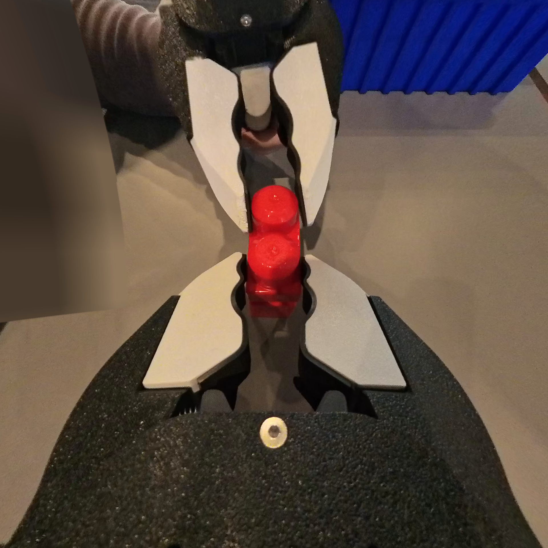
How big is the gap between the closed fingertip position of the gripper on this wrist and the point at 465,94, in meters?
0.403

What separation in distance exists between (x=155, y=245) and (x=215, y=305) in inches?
5.82

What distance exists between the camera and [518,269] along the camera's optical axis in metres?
0.215

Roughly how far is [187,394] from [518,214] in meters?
0.346

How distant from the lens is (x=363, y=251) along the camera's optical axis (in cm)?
21.4

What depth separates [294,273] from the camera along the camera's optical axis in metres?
0.129

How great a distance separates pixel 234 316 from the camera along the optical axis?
0.272 feet

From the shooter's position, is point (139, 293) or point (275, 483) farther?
point (139, 293)

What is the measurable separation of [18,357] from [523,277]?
41.7 cm

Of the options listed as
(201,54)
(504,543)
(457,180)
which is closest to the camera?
(504,543)

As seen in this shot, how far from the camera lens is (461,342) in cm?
18.5

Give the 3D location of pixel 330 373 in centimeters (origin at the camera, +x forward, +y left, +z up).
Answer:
(6.5, -1.6, -2.8)

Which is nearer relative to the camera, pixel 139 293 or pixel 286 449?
pixel 286 449

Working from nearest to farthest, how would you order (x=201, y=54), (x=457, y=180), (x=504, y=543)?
(x=504, y=543) < (x=201, y=54) < (x=457, y=180)

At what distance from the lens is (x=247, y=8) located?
0.386 ft

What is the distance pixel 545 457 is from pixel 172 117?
447mm

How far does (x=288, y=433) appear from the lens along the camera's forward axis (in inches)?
1.92

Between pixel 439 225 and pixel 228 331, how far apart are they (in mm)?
247

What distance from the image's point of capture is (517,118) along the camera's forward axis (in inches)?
12.09

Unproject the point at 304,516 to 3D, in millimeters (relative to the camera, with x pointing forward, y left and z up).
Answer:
(38, -5, -40)

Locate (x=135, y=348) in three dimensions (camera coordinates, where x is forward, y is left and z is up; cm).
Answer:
(7.1, 4.3, -2.3)

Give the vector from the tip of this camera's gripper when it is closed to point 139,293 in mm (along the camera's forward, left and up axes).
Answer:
(44, 108, -26)

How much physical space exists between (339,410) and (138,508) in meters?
0.043

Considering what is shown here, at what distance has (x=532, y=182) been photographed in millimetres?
261

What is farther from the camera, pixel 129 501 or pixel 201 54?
pixel 201 54

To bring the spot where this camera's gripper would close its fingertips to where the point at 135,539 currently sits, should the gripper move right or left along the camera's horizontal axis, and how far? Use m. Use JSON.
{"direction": "left", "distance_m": 0.021}

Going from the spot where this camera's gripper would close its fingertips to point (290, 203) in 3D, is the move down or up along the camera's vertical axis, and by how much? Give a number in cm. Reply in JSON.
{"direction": "up", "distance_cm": 2.8}
